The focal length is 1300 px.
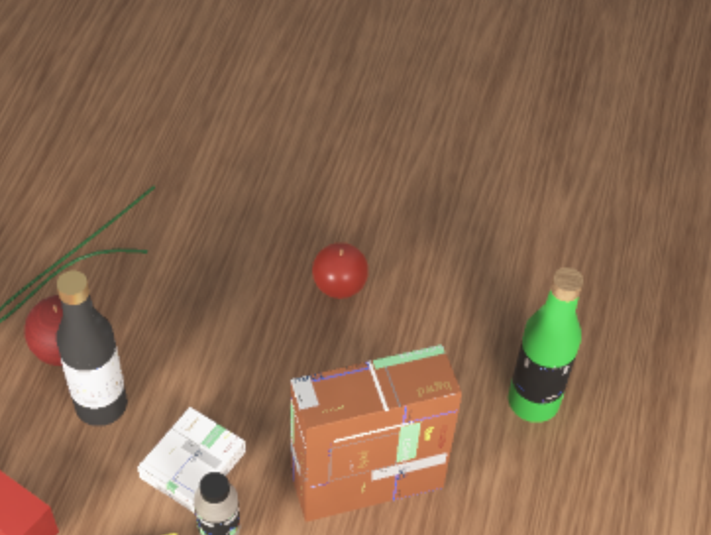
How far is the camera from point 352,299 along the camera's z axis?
61.94 inches

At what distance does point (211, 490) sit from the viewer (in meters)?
1.303

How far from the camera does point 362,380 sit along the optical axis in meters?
1.269

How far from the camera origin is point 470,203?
167.1 cm

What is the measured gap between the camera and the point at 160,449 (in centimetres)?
141.1

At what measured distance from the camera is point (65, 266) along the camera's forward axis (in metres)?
1.584

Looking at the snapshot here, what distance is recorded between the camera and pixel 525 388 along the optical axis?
56.54 inches

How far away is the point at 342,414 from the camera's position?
1246 millimetres

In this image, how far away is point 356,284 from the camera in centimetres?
153.9

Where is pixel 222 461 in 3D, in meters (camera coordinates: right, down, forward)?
(-0.144, 0.210, 1.405)
